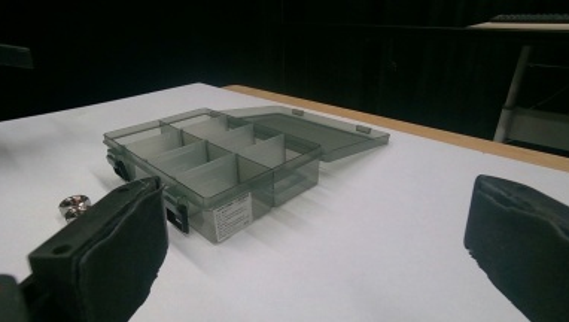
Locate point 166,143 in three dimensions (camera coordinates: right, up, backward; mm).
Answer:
(-126, 18, -346)

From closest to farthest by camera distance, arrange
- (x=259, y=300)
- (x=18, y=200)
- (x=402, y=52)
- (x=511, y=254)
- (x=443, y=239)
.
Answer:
(x=511, y=254), (x=259, y=300), (x=443, y=239), (x=18, y=200), (x=402, y=52)

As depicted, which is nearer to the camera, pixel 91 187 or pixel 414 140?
pixel 91 187

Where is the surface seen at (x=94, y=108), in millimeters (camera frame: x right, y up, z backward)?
(-336, 94, -573)

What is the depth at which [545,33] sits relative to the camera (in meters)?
0.90

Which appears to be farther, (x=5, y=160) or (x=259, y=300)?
(x=5, y=160)

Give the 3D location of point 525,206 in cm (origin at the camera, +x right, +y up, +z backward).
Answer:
(5.3, -1.0, -7.1)

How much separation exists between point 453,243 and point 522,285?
19.4 cm

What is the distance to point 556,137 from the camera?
1.31m

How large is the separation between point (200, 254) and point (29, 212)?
175mm

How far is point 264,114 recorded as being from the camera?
507 millimetres

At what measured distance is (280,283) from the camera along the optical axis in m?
0.21

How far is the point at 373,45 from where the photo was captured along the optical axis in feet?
5.22

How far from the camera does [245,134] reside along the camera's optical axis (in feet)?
1.17

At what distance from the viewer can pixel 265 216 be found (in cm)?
27.8

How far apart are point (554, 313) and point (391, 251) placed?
181 mm

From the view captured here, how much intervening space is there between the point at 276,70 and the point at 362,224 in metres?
1.44

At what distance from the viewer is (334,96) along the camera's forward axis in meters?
1.76

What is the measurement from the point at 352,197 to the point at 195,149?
15.7cm

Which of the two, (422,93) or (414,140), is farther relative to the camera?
(422,93)

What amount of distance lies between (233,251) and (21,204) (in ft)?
0.70

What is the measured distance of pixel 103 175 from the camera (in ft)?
1.15

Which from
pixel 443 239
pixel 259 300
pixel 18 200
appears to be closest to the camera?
pixel 259 300
